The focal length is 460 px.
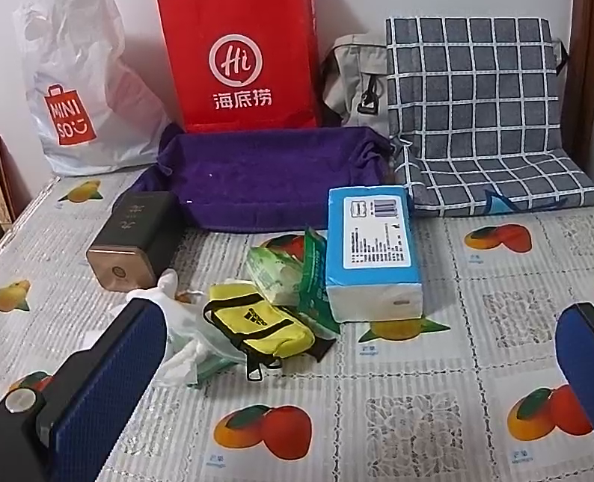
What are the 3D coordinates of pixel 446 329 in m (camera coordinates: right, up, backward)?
(0.142, -0.090, -0.429)

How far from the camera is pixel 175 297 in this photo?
0.52 m

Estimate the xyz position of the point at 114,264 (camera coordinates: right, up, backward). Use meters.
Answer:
(-0.210, -0.032, -0.501)

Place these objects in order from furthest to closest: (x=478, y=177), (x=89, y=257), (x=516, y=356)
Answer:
(x=478, y=177) > (x=89, y=257) > (x=516, y=356)

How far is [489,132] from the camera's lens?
0.62 metres

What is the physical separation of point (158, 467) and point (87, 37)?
1.886 ft

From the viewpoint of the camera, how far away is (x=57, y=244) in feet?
2.02

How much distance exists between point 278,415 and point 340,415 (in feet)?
0.17

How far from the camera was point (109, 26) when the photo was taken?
0.60 meters

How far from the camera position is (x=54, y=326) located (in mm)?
488

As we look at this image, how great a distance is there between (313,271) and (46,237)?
1.419ft

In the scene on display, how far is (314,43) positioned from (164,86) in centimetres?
32.1

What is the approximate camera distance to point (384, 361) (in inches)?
16.20

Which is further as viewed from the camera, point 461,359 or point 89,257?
point 89,257

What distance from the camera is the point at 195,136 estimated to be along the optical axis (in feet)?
2.45

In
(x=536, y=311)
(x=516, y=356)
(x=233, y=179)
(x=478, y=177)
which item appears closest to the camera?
(x=516, y=356)

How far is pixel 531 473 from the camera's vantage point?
29.8 centimetres

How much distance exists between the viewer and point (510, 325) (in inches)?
16.40

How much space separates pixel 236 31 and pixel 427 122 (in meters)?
0.32

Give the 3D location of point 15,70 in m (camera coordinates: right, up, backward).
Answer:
(-0.633, 0.338, -0.826)

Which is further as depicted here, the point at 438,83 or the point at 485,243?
the point at 438,83

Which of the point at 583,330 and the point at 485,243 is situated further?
the point at 485,243

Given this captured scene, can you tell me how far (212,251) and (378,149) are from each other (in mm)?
282
